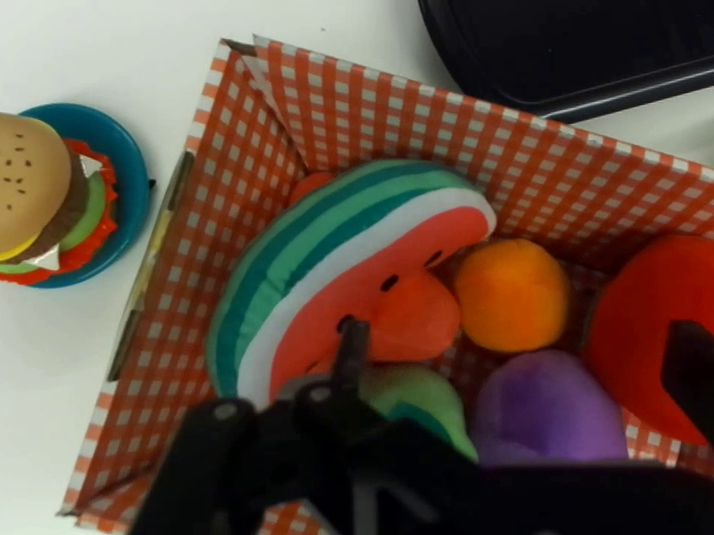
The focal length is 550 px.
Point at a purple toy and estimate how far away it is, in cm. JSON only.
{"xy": [549, 409], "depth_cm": 21.4}
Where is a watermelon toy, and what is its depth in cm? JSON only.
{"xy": [273, 275], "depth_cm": 17.9}
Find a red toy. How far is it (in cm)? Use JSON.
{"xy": [689, 297], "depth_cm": 19.8}
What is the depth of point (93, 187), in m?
0.262
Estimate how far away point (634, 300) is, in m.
0.210
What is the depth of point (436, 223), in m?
0.202
